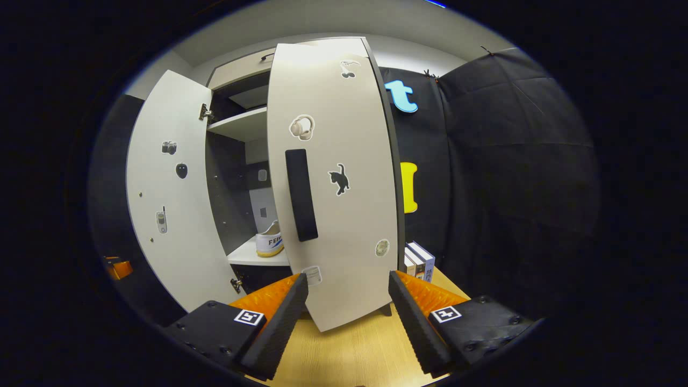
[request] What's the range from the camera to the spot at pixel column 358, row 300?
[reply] 36.0 centimeters.
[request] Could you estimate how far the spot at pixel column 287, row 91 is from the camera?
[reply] 24.3 centimeters.
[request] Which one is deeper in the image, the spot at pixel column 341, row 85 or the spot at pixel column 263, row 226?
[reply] The spot at pixel column 263, row 226.
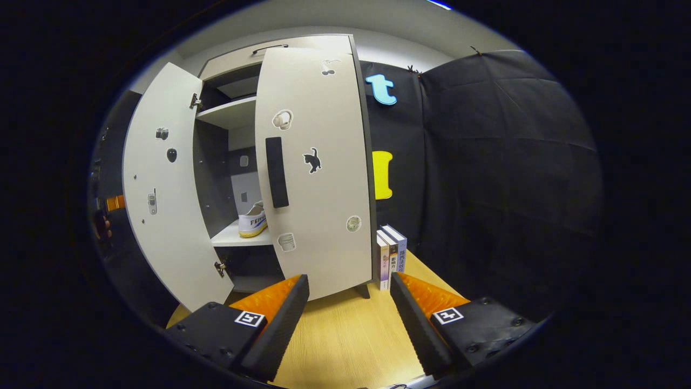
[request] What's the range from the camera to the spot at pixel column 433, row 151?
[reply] 96.1 centimeters.
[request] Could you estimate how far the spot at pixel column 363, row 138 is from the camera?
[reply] 40.8 centimeters.
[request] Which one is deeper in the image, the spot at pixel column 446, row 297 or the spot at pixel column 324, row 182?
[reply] The spot at pixel column 324, row 182.
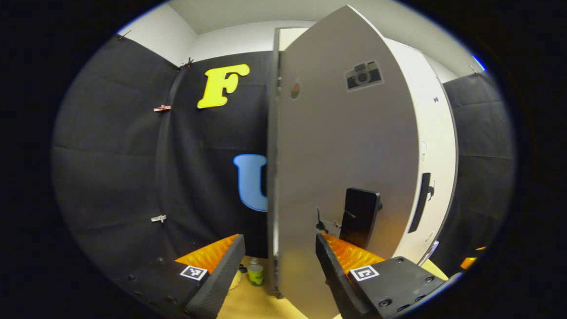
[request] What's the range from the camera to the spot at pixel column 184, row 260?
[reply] 7.1 centimeters.
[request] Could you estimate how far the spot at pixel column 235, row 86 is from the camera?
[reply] 71.1 centimeters.
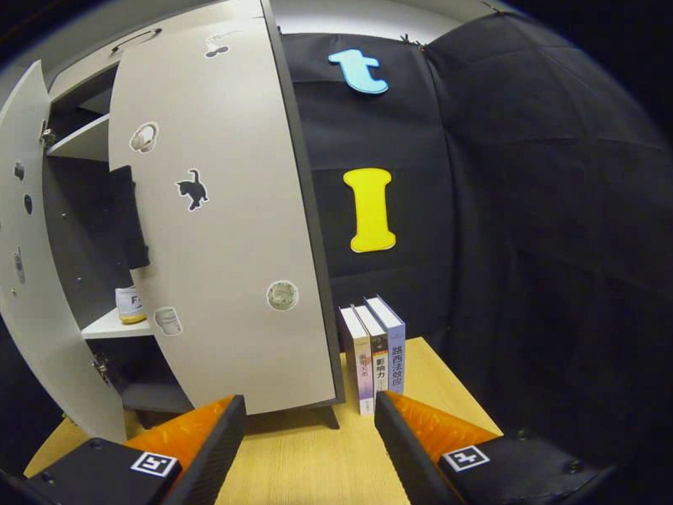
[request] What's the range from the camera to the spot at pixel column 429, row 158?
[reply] 89.6 centimeters.
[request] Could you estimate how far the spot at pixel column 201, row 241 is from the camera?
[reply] 31.3 centimeters.
